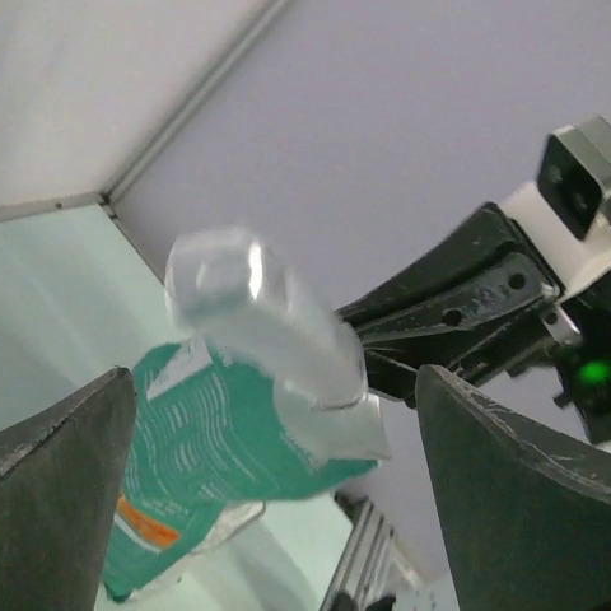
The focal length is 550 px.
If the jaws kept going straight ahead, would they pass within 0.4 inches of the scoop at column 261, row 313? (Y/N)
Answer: N
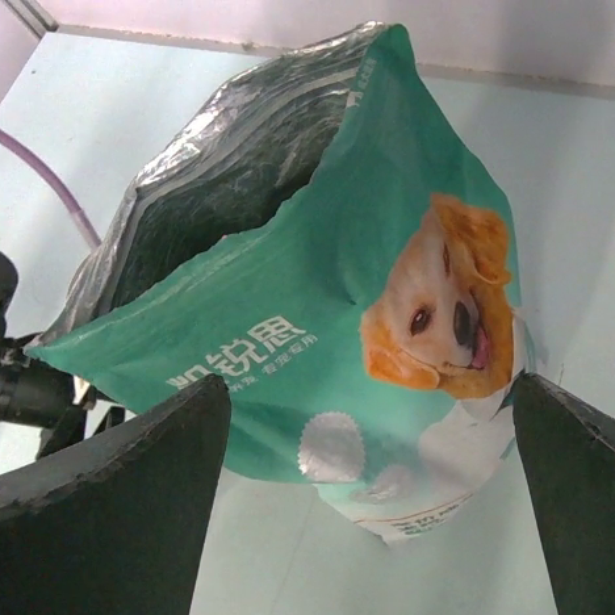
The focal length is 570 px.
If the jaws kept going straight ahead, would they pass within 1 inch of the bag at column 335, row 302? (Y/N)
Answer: N
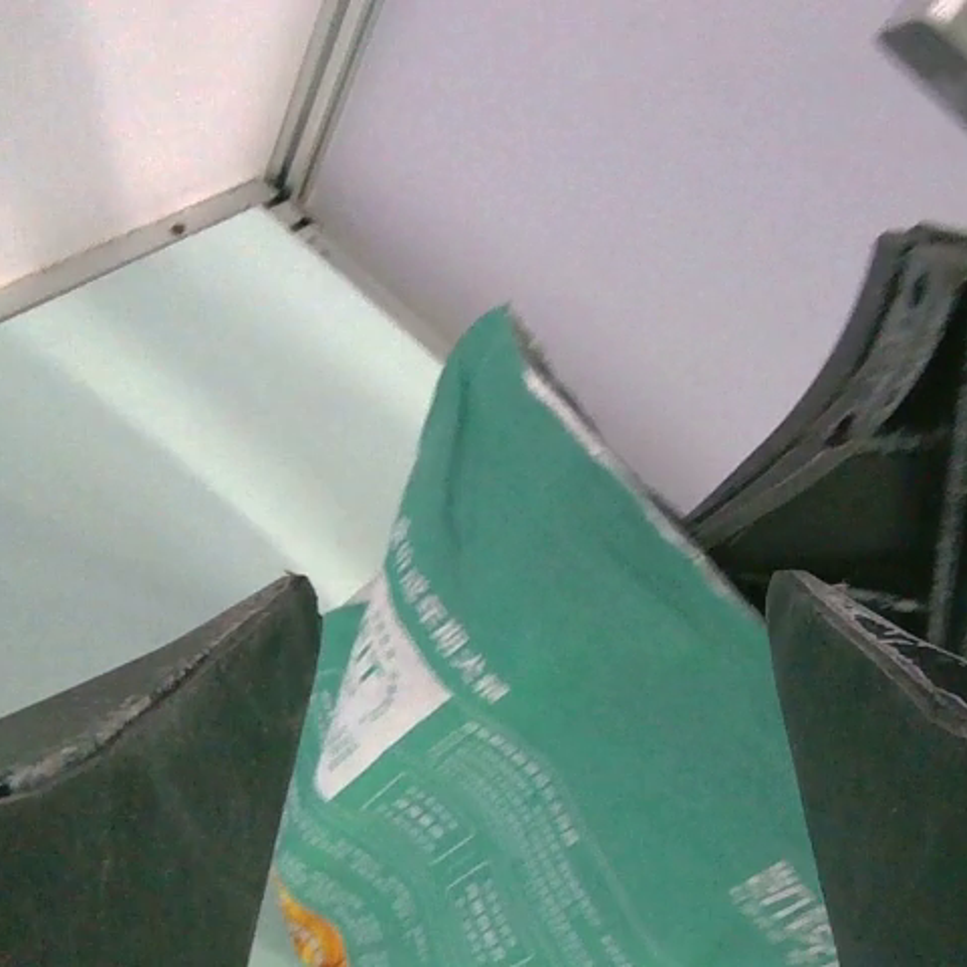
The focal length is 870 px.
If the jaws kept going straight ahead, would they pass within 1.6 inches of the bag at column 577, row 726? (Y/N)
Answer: N
